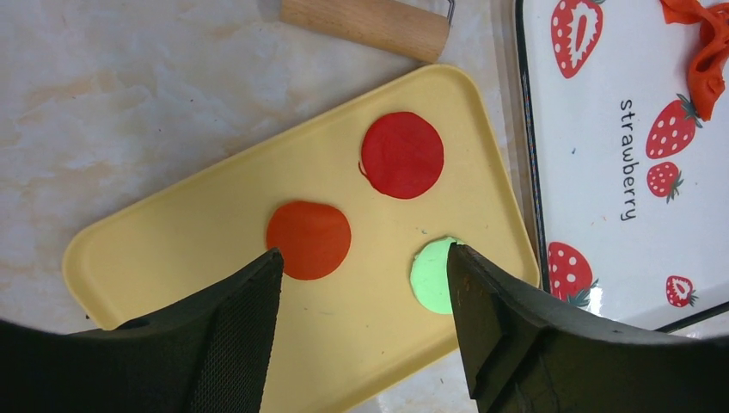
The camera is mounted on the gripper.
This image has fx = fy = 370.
<question>Held up as a printed transparency and seen from its reverse side, which side of the green disc located at (434,275) would the orange-red disc located at (308,240) be on, right or left?
a) right
b) left</question>
<answer>a</answer>
<question>If a scanner read this picture from top to bottom, which of the green disc located at (434,275) or the red disc located at (401,155) would get scanned last?
a) the red disc
b) the green disc</question>
<answer>b</answer>
<question>If the image were rotated 180 degrees in its own plane, which side of the green disc located at (434,275) would the orange-red disc located at (308,240) be on, right or left?
a) right
b) left</question>
<answer>a</answer>
<question>If you index the photo as a matrix with rows counted from the top, does the red disc located at (401,155) sit in a later row than the green disc located at (434,275)?
a) yes
b) no</question>
<answer>b</answer>
